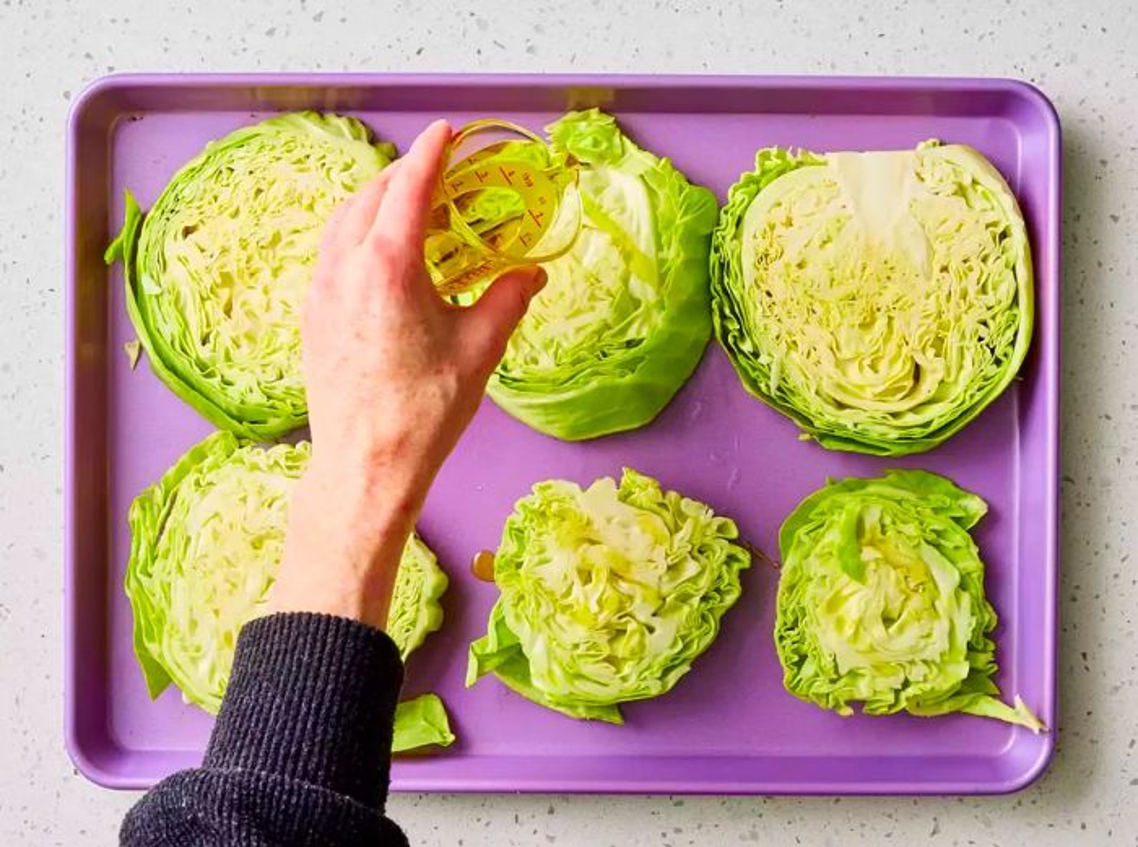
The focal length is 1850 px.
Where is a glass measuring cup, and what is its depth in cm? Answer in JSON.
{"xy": [499, 205], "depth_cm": 64.0}
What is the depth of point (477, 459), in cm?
72.7
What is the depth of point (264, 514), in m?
0.715
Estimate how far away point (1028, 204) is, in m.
0.724
